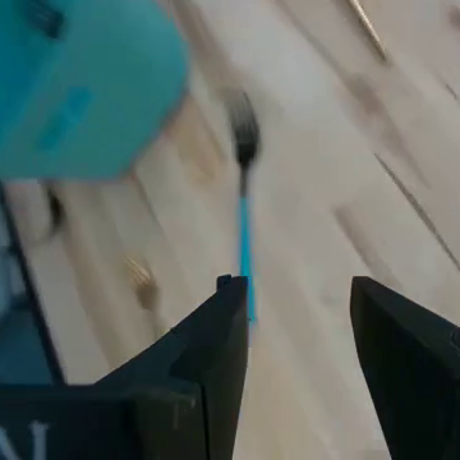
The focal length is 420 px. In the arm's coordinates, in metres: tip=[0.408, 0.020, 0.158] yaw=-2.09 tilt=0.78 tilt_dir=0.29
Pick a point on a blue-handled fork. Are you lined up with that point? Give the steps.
Blue-handled fork: pixel (244, 243)
Going straight down, the gripper lands at: (445, 292)
Gap right in the image: about -0.135 m
Gap up in the image: about 0.035 m
Image right, in the arm's axes = (cos(yaw), sin(yaw)) = (cos(-2.09), sin(-2.09)) = (-0.496, -0.868)
Image up, in the arm's axes = (-sin(yaw), cos(yaw)) = (0.868, -0.496)
Move = gap right * image right + gap up * image up = -0.135 * (-0.496, -0.868) + 0.035 * (0.868, -0.496) = (0.097, 0.100) m
Goal = tip + move = (0.408, 0.020) + (0.097, 0.100) = (0.505, 0.120) m
Length of the move = sqrt(0.097^2 + 0.100^2) = 0.139 m
Lined up (within 0.02 m)? 0.139 >= 0.02, so no
